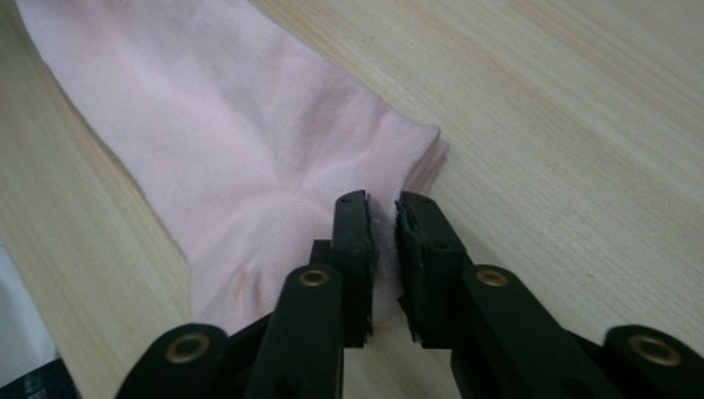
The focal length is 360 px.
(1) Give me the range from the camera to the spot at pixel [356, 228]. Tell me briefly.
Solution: In camera coordinates, the spot at pixel [356, 228] has a depth of 0.079 m.
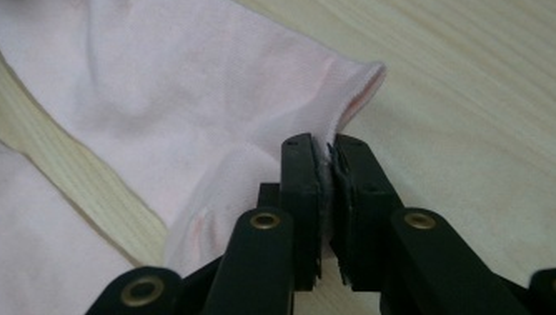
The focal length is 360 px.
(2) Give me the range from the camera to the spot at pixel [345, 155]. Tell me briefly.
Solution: In camera coordinates, the spot at pixel [345, 155] has a depth of 0.090 m.
